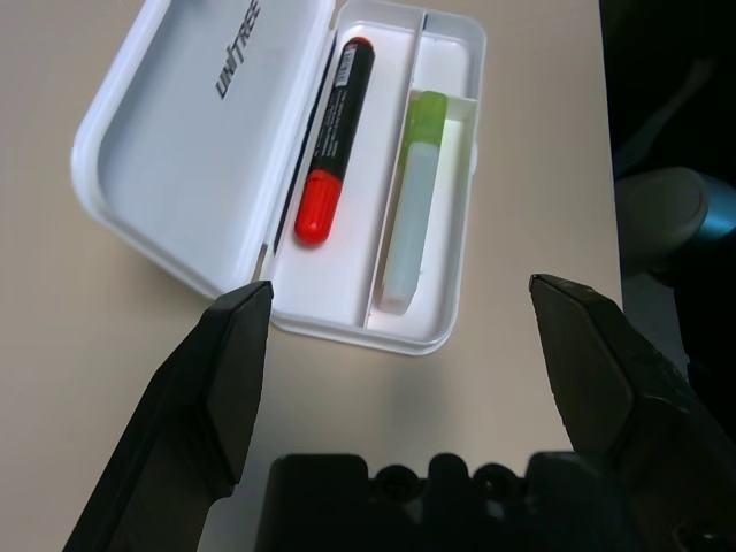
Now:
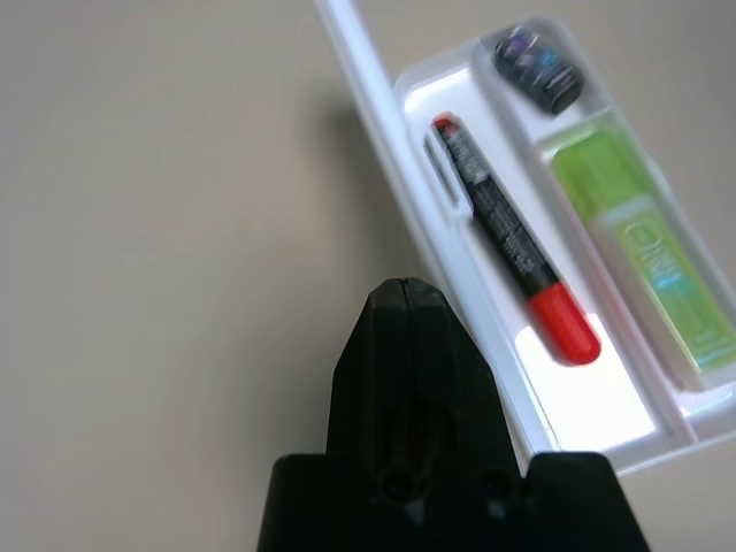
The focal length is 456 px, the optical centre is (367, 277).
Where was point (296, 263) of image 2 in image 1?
hidden
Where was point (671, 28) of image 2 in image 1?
[544, 64]
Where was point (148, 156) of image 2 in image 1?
out of view
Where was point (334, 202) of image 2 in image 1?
hidden
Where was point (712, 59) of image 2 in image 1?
[563, 95]
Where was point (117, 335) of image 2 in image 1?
out of view
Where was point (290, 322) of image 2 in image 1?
hidden
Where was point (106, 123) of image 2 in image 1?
out of view
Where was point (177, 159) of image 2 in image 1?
out of view
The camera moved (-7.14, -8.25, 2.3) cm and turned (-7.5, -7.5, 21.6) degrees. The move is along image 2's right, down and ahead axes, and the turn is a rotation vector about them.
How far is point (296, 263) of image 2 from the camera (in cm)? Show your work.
In image 1: hidden, so can't triangulate
Depth ≈ 22.3 cm
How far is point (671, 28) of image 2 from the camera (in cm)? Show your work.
In image 1: (544, 64)
Lens distortion: small
Corrected for the turn = (544, 64) rotated by (7.5, 7.5, -21.6) degrees = (516, -98)
Disparity in x = 516 - 671 = -155 px
Pixels from centre = 516 - 367 = 149 px
Depth = (focal length · move right - pixels from centre · move ahead) / disparity = (456 · (-7.14) - 149 · 2.3) / (-155) = (-3255.84 - 342.7) / (-155) = -3598.54 / (-155) = 23.2 cm
